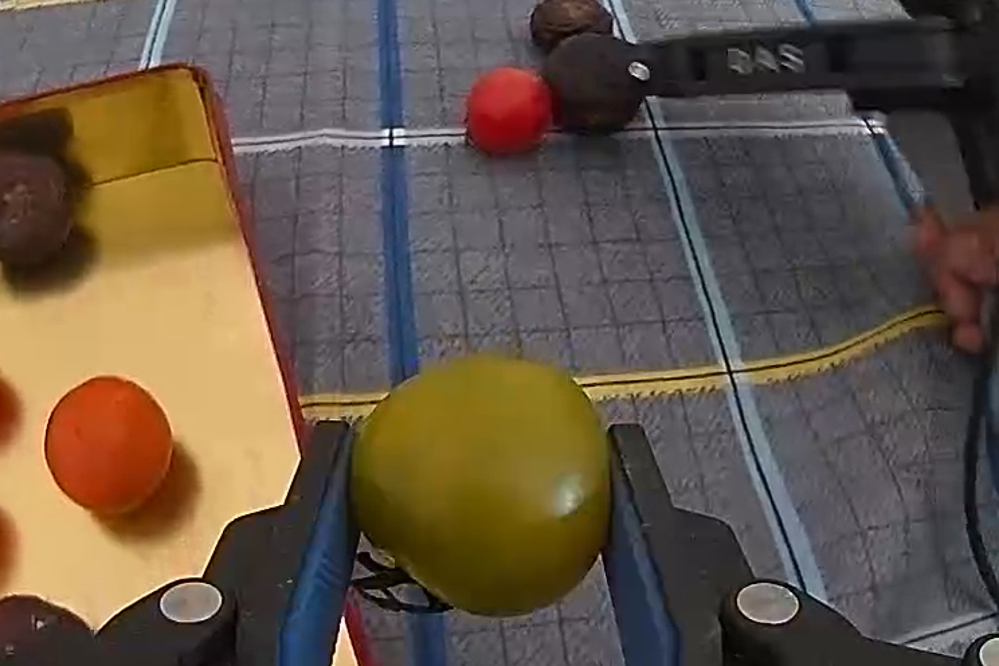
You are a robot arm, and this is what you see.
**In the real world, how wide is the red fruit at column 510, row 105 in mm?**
I'd estimate 31 millimetres.

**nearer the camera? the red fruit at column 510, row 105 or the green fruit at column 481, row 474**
That would be the green fruit.

